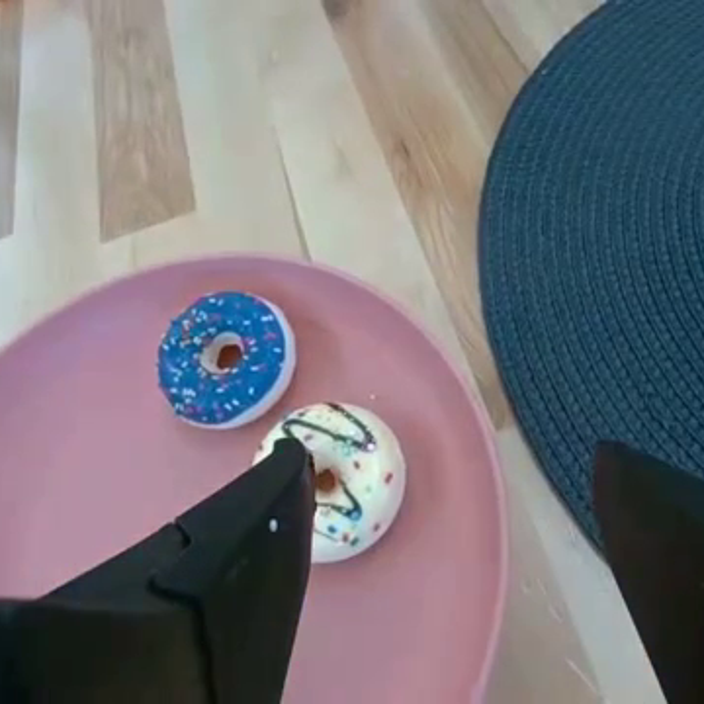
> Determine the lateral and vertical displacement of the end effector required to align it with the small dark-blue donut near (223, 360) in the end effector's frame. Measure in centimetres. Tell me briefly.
It's 6.7 cm left and 2.1 cm down.
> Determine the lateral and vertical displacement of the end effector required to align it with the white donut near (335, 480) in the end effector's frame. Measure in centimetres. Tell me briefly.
The gripper should go 2.8 cm left and 4.6 cm down.
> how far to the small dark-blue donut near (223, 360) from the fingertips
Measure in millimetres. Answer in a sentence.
From the fingertips, the distance to the small dark-blue donut near (223, 360) comes to 126 mm.
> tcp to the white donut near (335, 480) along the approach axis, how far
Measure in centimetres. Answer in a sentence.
Along the gripper's pointing direction, the white donut near (335, 480) lies ahead of the fingertips by 6.9 cm.
